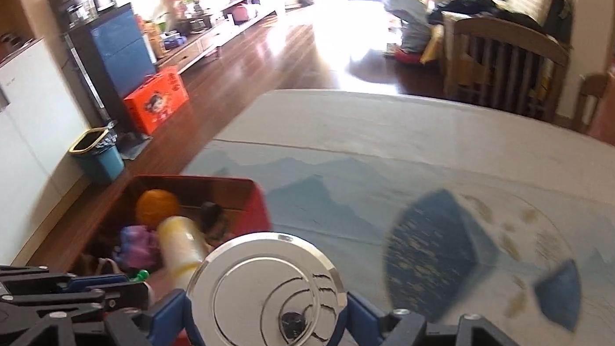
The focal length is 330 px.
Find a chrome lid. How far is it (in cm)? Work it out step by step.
Pixel: (268, 307)
Opposite edges: (194, 323), (346, 293)
Apparent span = sqrt((346 - 194)**2 + (323 - 293)**2) = 155 px
True span ~ 6.0 cm
Distance from the camera = focal length * true span / apparent span = 330 * 6.0 / 155 = 12.8 cm
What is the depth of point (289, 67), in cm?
249.4
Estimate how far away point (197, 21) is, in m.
2.531
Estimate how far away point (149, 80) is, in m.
2.060
